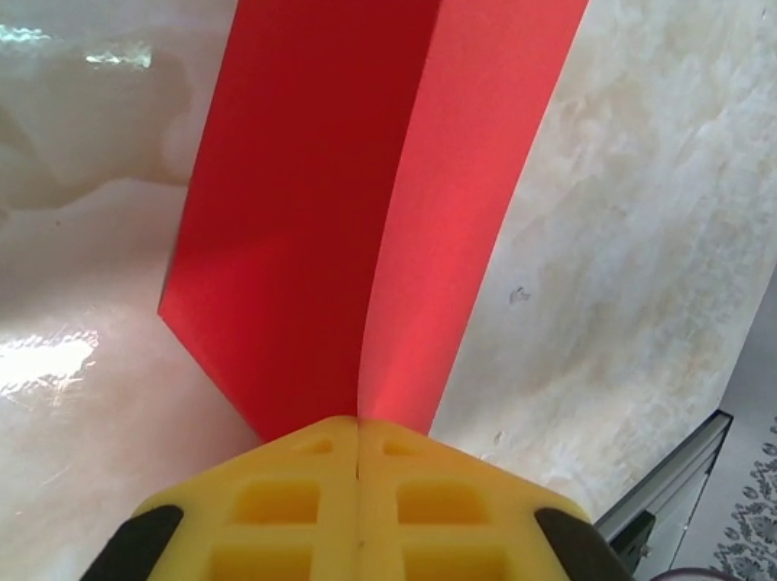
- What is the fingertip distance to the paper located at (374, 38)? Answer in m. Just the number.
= 0.071
